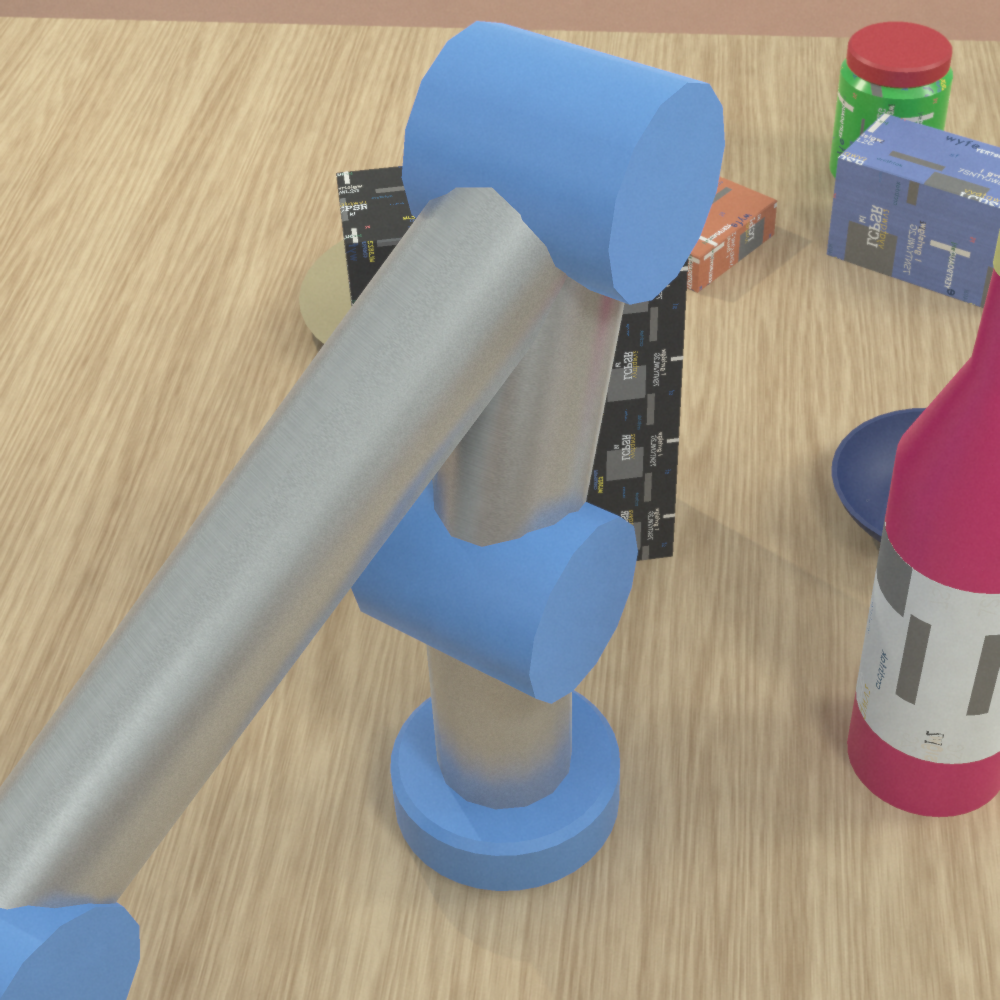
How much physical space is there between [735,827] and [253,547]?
0.991 ft

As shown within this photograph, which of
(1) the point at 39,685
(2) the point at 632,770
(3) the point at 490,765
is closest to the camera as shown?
(3) the point at 490,765

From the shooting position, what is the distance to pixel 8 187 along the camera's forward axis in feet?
3.98

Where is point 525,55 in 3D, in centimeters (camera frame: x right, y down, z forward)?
(0.9, -15.6, 58.6)

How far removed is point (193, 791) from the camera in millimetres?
626

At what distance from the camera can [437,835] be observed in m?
0.74

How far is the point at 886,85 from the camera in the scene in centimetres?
110.1

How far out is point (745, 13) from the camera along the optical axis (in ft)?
8.84

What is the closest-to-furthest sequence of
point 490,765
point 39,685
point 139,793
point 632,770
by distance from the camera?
point 139,793 → point 490,765 → point 632,770 → point 39,685

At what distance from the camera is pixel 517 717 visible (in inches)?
27.81

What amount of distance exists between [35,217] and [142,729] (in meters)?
0.68

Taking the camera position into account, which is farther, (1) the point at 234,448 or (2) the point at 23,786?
(1) the point at 234,448

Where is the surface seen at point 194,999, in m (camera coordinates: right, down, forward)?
(-0.132, 0.216, 0.723)

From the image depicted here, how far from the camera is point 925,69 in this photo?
1093 mm

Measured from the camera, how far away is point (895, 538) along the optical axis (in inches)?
27.36

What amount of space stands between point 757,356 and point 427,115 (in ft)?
1.60

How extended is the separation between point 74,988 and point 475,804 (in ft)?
0.65

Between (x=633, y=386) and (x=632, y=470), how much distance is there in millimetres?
56

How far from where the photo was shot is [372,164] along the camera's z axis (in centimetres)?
121.8

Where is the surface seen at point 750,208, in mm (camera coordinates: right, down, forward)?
(166, -193, 1107)

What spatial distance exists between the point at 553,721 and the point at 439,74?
283mm

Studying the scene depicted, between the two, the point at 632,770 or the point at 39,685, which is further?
the point at 39,685
